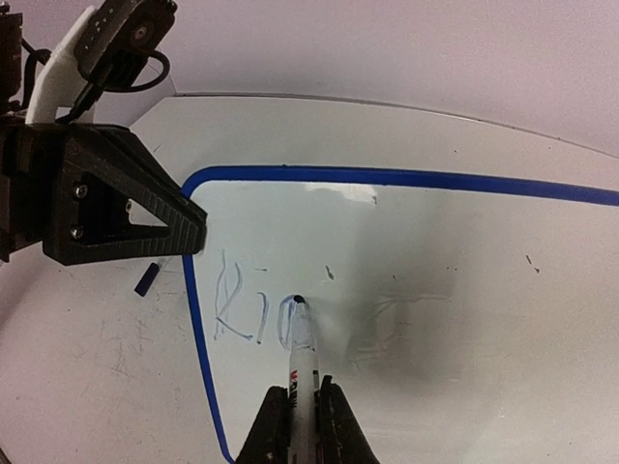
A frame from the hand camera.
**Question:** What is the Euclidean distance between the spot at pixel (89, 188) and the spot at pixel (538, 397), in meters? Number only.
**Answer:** 0.257

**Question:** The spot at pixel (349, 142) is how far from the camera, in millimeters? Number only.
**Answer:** 470

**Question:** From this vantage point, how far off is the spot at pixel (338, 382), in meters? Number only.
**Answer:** 0.155

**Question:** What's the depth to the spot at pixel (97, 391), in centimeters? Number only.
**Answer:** 26.9

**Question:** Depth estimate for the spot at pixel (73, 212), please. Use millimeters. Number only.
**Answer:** 132

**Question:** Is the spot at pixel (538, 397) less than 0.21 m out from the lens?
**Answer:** Yes

